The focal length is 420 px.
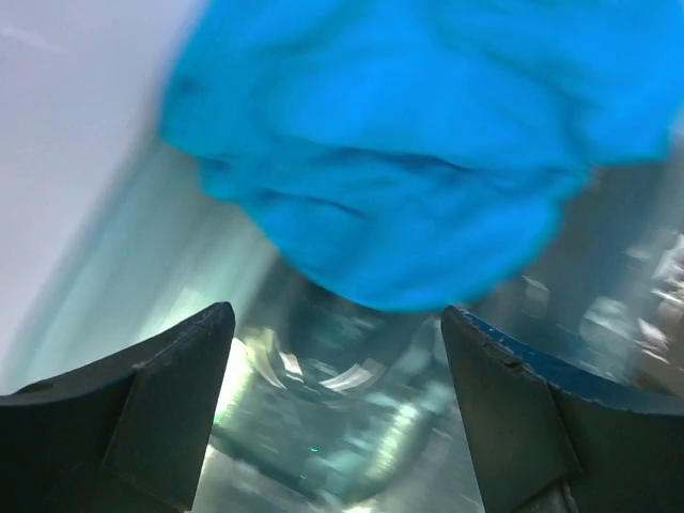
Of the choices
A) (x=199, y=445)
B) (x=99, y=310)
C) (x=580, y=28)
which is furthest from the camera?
(x=99, y=310)

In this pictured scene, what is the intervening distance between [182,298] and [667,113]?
0.29 metres

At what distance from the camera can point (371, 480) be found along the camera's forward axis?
270mm

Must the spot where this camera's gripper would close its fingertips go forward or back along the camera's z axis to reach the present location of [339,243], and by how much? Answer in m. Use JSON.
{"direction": "forward", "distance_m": 0.112}

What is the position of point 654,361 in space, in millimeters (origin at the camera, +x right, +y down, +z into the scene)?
(213, 69, 282)

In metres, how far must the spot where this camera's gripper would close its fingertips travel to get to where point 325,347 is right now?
0.13

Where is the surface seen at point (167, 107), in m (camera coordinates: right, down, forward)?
(-0.082, -0.071, 0.193)

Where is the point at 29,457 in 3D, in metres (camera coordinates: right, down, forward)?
(-0.043, 0.027, 0.057)

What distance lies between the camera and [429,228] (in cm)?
26.0

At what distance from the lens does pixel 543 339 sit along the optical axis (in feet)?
0.92

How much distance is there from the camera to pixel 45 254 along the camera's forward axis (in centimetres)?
25.2

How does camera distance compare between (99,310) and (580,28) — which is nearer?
(580,28)

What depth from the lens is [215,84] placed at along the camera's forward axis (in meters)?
0.19

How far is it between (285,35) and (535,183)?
0.542 feet

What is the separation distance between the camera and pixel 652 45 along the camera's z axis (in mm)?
187

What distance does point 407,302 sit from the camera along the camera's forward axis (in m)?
0.26

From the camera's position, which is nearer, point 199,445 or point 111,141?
point 199,445

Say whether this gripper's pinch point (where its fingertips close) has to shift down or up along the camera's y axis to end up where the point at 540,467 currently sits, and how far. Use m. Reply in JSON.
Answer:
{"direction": "down", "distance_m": 0.019}

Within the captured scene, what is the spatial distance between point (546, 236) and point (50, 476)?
0.927ft

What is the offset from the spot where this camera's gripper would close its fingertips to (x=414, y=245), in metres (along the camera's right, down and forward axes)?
(0.046, -0.029, 0.110)

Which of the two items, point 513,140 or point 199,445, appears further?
point 513,140

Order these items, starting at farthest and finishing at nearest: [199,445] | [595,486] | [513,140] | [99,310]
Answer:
[99,310] > [513,140] > [199,445] > [595,486]

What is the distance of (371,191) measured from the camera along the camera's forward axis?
0.26 m

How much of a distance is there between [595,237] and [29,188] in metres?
0.37

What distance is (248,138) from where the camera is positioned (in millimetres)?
213

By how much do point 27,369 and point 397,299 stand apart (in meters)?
0.24

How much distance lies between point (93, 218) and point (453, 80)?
0.23m
